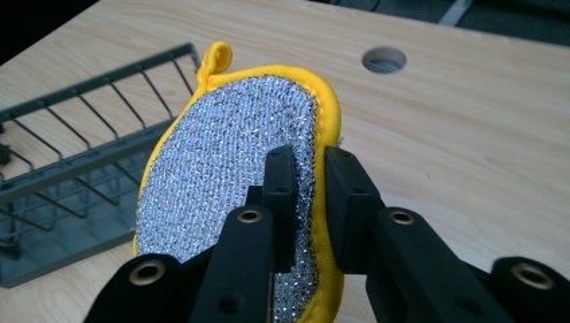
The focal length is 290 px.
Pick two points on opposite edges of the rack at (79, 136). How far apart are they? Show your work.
Real size ≈ 13.5 cm
Edge pixels: (68, 87), (124, 241)
Size in pixels = √((124 - 68)² + (241 - 87)²) = 164 px
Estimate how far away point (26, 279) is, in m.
0.250
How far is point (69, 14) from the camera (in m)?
0.635
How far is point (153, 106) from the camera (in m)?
0.357
